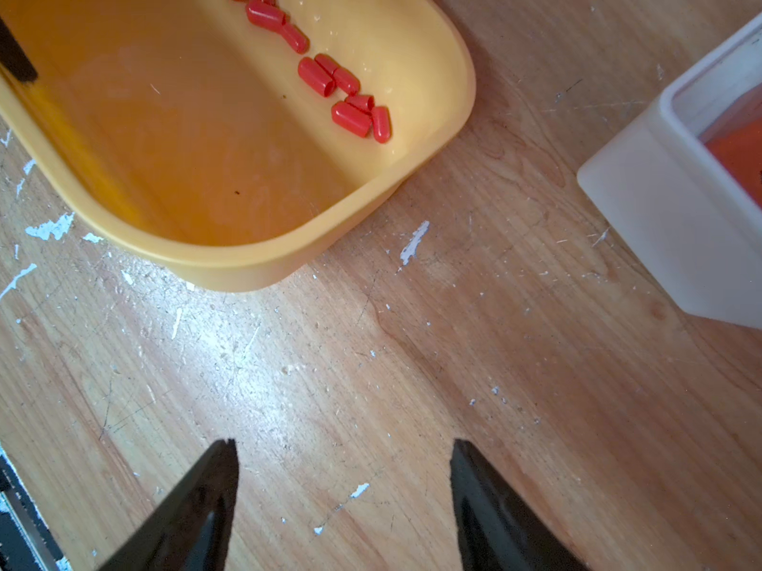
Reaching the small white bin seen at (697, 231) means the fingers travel fourteen centimetres to the right, five centimetres up and six centimetres forward.
